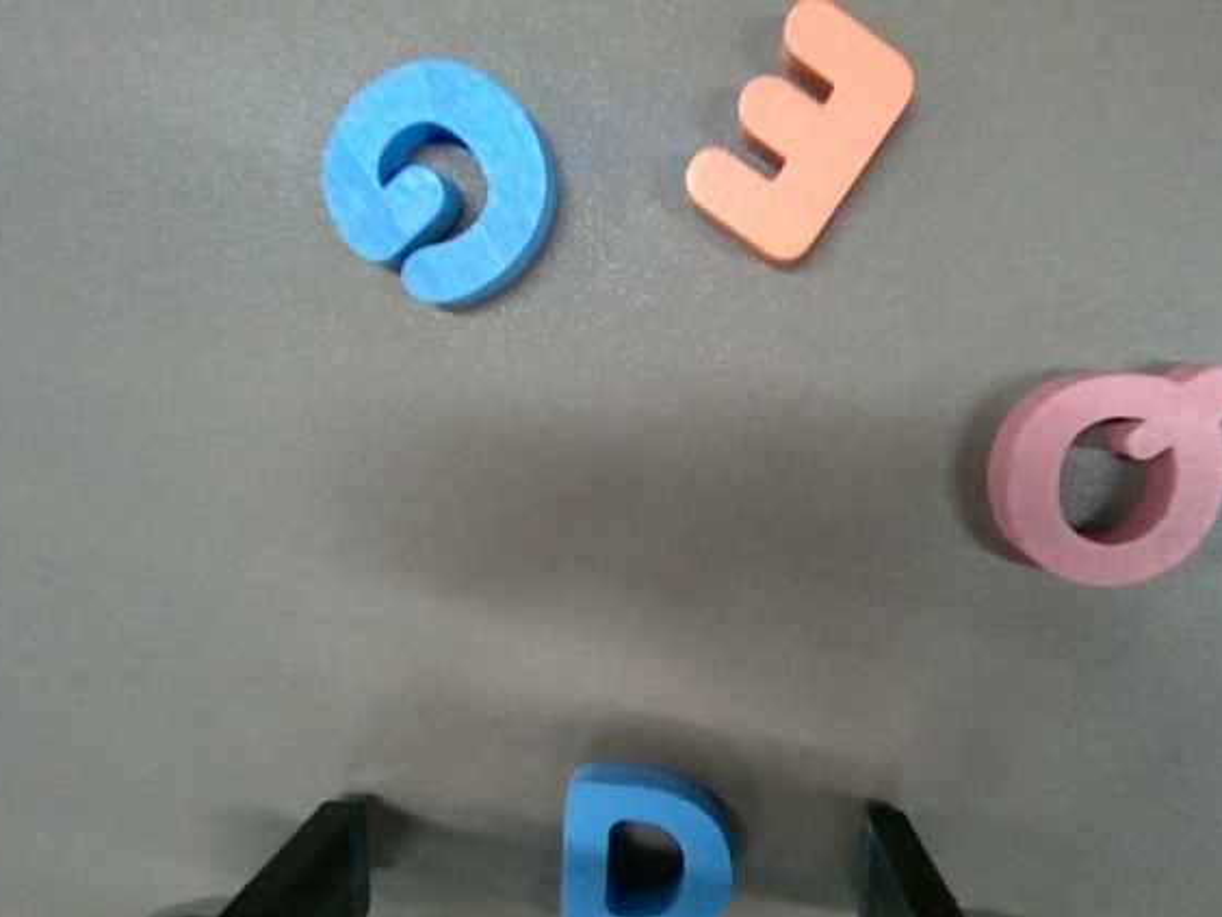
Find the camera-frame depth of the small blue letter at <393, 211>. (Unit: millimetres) 120 millimetres
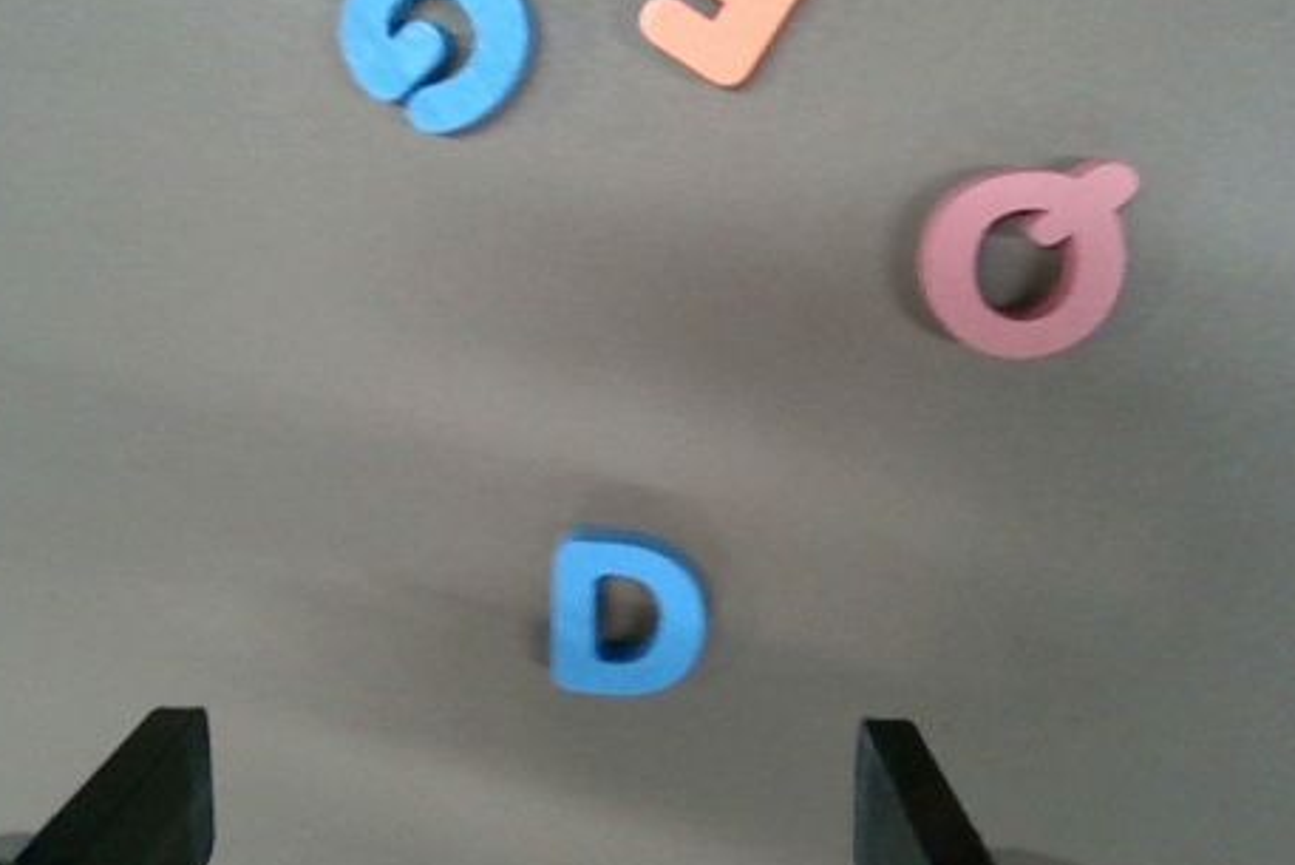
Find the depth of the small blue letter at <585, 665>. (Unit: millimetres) 209 millimetres
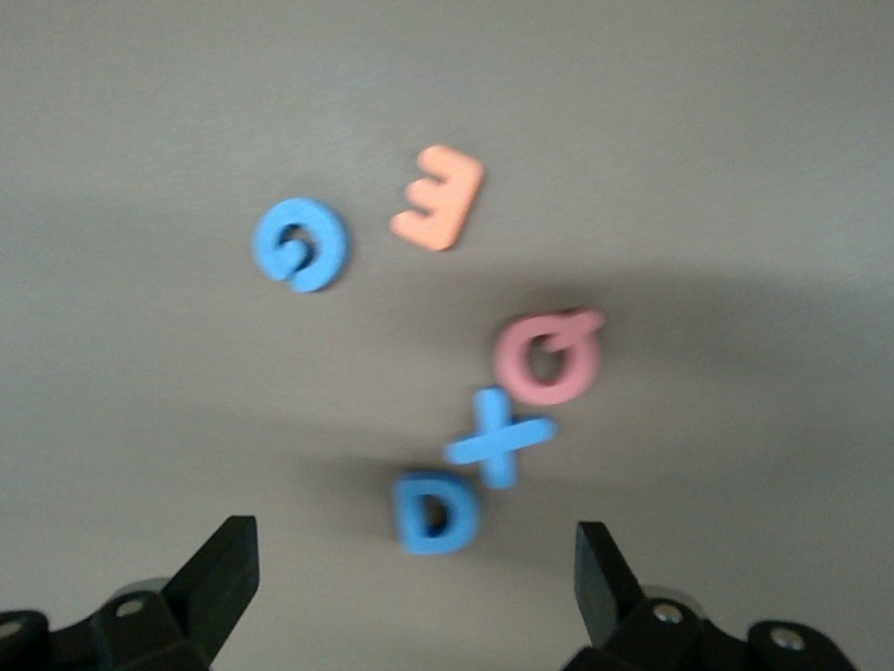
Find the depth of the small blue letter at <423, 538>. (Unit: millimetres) 206 millimetres
